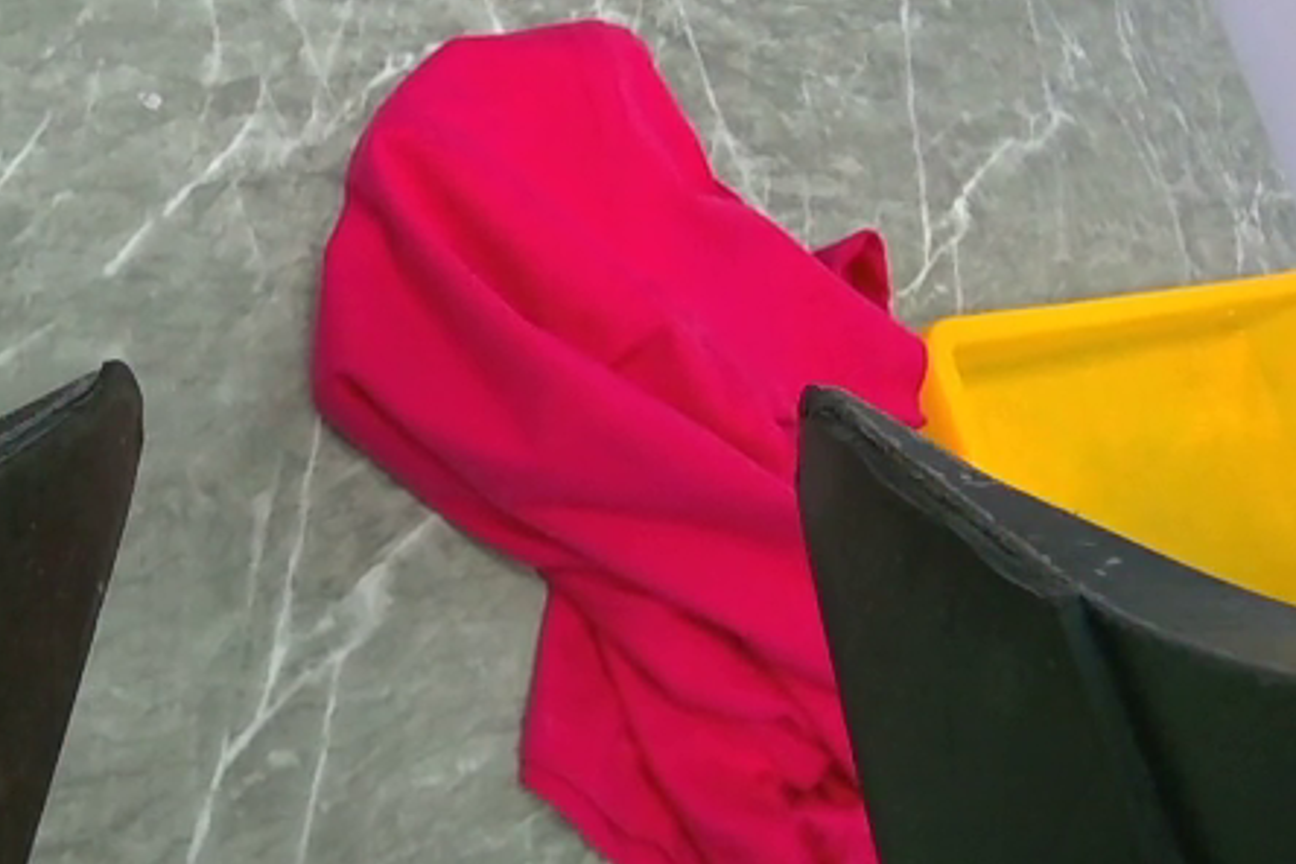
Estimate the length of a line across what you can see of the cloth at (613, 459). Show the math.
Physical span ≈ 29.3 cm
Endpoints: (596, 848), (633, 38)
Apparent span = √((633 − 596)² + (848 − 38)²) = 811 px
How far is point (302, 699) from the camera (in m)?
0.338
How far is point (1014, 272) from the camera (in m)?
0.592
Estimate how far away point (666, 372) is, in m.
0.367
